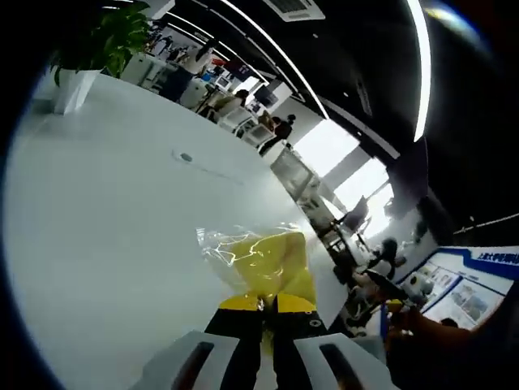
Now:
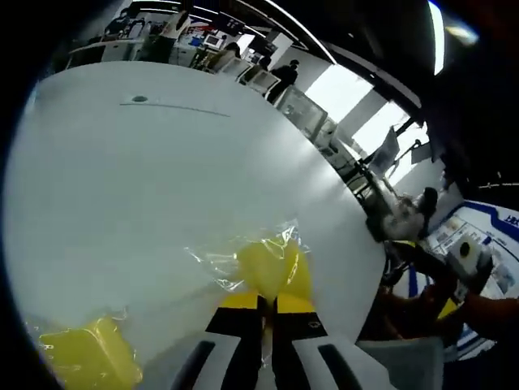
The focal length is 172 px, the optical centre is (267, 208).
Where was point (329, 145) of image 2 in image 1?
[311, 201]
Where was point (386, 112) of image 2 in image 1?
[368, 168]
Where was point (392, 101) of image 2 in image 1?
[375, 158]
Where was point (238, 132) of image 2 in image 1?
[251, 200]
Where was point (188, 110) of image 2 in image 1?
[221, 179]
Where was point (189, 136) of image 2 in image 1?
[226, 203]
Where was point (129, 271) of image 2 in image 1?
[213, 279]
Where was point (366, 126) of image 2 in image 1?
[348, 180]
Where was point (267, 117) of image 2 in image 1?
[267, 184]
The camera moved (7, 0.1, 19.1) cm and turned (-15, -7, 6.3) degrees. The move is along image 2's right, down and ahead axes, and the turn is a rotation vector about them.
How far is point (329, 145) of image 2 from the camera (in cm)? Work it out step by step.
Same point in image 1: (311, 201)
Lens distortion: too large to triangulate
Estimated depth ≈ 186.1 cm
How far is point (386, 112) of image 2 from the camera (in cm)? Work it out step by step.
Same point in image 1: (368, 168)
Lens distortion: too large to triangulate
Estimated depth ≈ 242.4 cm
